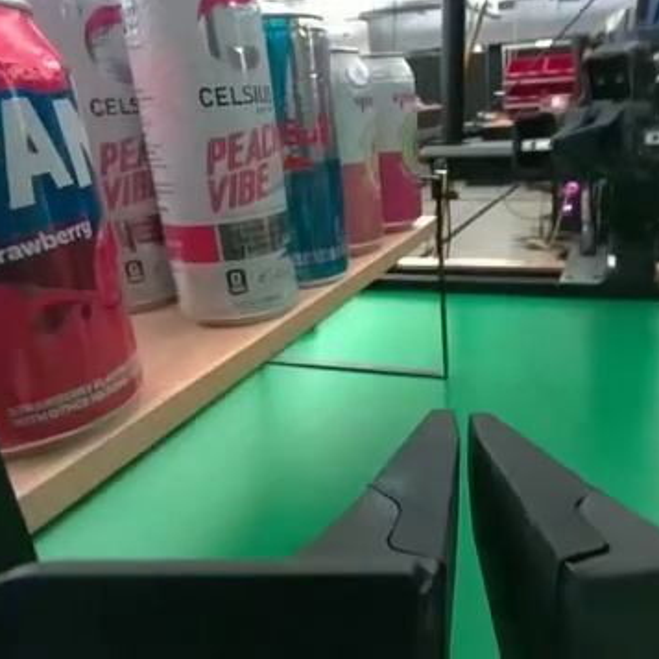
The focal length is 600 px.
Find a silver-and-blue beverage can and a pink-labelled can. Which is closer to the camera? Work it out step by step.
Silver-and-blue beverage can: at (298, 37), depth ≈ 28.4 cm
Pink-labelled can: at (392, 78), depth ≈ 41.0 cm
Comparison: 28.4 < 41.0
Answer: silver-and-blue beverage can
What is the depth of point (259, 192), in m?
0.26
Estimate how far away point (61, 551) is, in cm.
36.4
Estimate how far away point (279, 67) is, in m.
0.28
